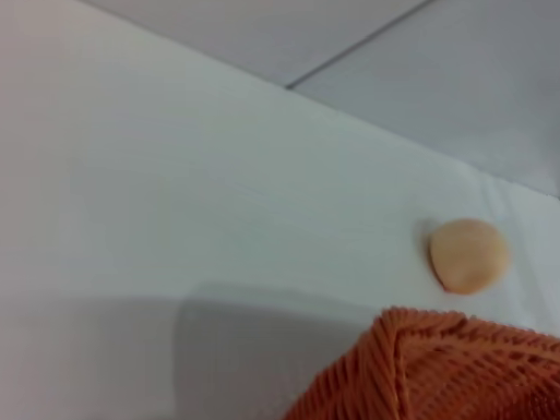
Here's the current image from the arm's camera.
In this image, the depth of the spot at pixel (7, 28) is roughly 0.27 m.
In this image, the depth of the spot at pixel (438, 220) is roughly 0.56 m.
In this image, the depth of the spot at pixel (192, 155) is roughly 0.34 m.
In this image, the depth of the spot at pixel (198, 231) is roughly 0.32 m.
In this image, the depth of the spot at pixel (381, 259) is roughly 0.45 m.
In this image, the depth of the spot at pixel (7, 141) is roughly 0.25 m.
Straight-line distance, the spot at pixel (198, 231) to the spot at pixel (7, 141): 0.10 m.
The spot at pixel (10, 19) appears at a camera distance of 0.28 m.
